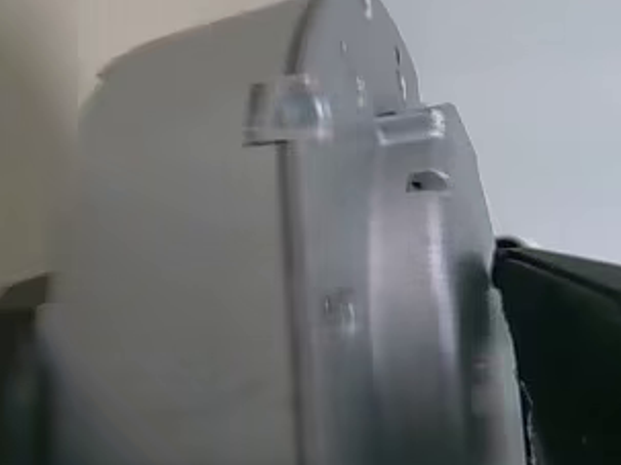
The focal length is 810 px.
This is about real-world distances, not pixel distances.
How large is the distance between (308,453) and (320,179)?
0.087 feet

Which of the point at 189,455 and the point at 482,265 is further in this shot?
the point at 482,265

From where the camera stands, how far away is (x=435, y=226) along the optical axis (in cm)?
9.5

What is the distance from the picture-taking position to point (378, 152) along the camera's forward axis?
0.324 feet

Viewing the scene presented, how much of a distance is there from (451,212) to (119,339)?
0.044m

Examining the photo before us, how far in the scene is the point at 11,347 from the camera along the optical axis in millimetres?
78

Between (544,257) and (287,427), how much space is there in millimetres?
47

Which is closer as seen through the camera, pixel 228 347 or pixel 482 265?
pixel 228 347

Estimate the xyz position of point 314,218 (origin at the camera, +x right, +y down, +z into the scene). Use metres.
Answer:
(0.000, -0.001, 0.078)

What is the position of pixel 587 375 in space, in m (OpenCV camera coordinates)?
(0.028, 0.015, 0.086)

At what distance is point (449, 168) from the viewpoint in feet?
0.333

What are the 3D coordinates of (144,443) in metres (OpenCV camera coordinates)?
(-0.015, 0.020, 0.074)

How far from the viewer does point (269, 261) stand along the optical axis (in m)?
0.076

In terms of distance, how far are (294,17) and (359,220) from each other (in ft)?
0.083

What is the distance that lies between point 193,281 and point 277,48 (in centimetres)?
2.9

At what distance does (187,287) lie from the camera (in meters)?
0.077

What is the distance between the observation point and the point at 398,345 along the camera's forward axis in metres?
0.089

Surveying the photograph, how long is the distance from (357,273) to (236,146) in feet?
0.062

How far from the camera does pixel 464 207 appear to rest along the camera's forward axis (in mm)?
108

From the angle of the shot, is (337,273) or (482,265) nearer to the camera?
(337,273)

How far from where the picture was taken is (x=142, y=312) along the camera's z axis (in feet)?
0.253
